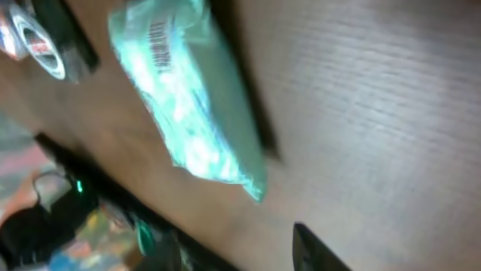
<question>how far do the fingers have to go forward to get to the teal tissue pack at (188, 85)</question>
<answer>The forward distance from the fingertips along the gripper's axis to the teal tissue pack at (188, 85) is 6.6 cm.</answer>
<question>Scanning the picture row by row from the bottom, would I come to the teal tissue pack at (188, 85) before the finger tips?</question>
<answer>No.</answer>
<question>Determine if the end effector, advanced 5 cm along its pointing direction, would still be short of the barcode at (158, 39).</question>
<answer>Yes.</answer>
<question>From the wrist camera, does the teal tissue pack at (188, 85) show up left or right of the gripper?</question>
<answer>In this image, the teal tissue pack at (188, 85) sits on the gripper's left.</answer>
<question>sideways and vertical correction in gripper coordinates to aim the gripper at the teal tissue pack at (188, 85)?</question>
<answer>In the end effector's frame, pointing the fingers straight at the teal tissue pack at (188, 85) calls for a shift of 1.8 cm to the left and 3.6 cm up.</answer>
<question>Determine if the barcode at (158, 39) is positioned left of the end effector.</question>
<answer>Yes.</answer>
